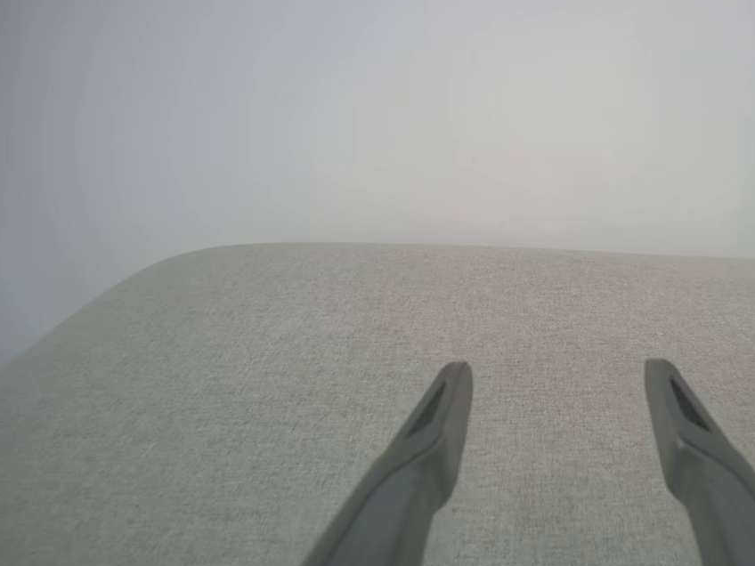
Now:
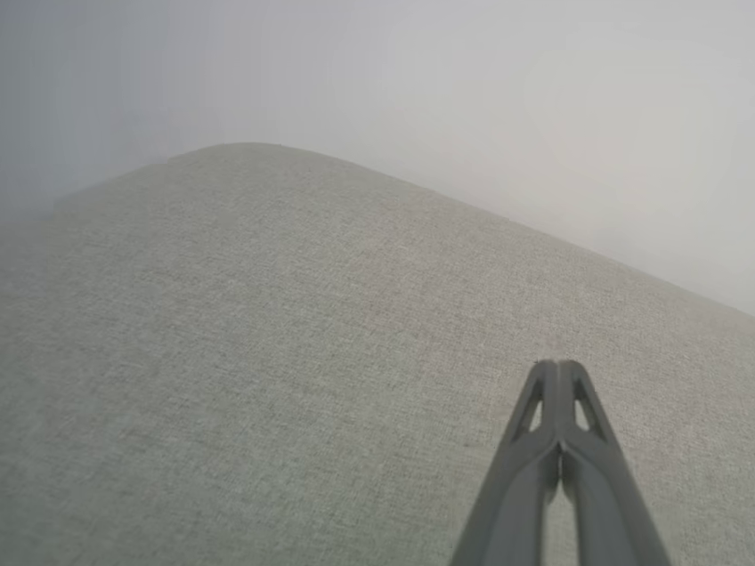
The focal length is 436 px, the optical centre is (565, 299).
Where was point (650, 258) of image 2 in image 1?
[616, 232]
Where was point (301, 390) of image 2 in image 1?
[218, 520]
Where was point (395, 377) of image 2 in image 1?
[323, 470]
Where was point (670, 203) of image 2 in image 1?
[616, 170]
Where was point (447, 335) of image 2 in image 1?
[379, 401]
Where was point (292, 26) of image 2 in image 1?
[181, 127]
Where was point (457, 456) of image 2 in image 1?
hidden
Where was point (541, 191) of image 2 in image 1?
[483, 203]
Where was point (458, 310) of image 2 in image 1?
[390, 367]
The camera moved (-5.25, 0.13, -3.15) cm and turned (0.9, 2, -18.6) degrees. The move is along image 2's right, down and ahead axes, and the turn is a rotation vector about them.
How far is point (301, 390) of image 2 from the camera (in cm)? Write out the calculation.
Same point in image 1: (218, 520)
Lens distortion: too large to triangulate
Depth ≈ 20.5 cm
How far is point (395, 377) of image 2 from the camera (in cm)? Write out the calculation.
Same point in image 1: (323, 470)
Lens distortion: small
Corrected for the turn = (323, 470) rotated by (-0.9, -2, 18.6) degrees = (257, 391)
Parallax in x = 257 - 395 = -138 px
Pixels from centre = 257 - 565 = -308 px
Depth = (focal length · move right - pixels from centre · move ahead) / parallax = (436 · (-5.25) - (-308) · (-3.15)) / (-138) = (-2289 - 970.2) / (-138) = -3259.2 / (-138) = 23.6 cm
